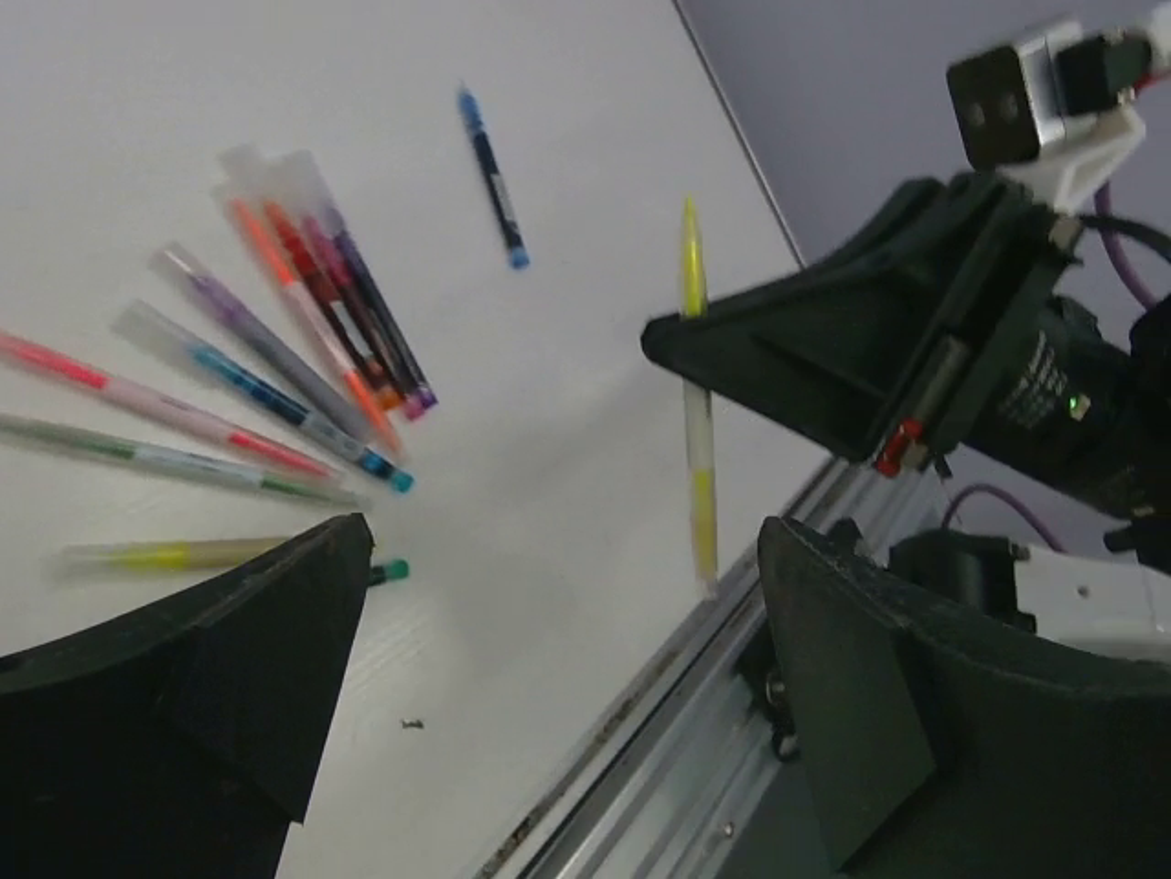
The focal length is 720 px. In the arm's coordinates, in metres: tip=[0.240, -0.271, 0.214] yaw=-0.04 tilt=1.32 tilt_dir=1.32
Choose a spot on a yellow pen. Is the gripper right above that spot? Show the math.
Yellow pen: at (698, 401)
Where the gripper would land: (264, 622)
Offset right in the picture ≈ 0.084 m
Offset up in the picture ≈ 0.064 m
Picture right, in the arm's axes = (cos(yaw), sin(yaw)) = (cos(-0.04), sin(-0.04)) = (0.999, -0.040)
Picture up, in the arm's axes = (-sin(yaw), cos(yaw)) = (0.040, 0.999)
Move = offset right · picture right + offset up · picture up = 0.084 · (0.999, -0.040) + 0.064 · (0.040, 0.999) = (0.086, 0.061) m
Target = tip + move = (0.240, -0.271) + (0.086, 0.061) = (0.326, -0.210) m
Length of the move = √(0.086² + 0.061²) = 0.105 m
Lined up (within 0.02 m)? 0.105 ≥ 0.02, so no
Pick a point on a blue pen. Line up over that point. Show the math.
Blue pen: at (139, 321)
Where the gripper would land: (264, 622)
Offset right in the picture ≈ -0.068 m
Offset up in the picture ≈ 0.115 m
Picture right, in the arm's axes = (cos(yaw), sin(yaw)) = (cos(-0.04), sin(-0.04)) = (0.999, -0.040)
Picture up, in the arm's axes = (-sin(yaw), cos(yaw)) = (0.040, 0.999)
Move = offset right · picture right + offset up · picture up = -0.068 · (0.999, -0.040) + 0.115 · (0.040, 0.999) = (-0.063, 0.118) m
Target = tip + move = (0.240, -0.271) + (-0.063, 0.118) = (0.177, -0.153) m
Length of the move = √((-0.063)² + 0.118²) = 0.134 m
Lined up before moving (within 0.02 m)? 0.134 ≥ 0.02, so no
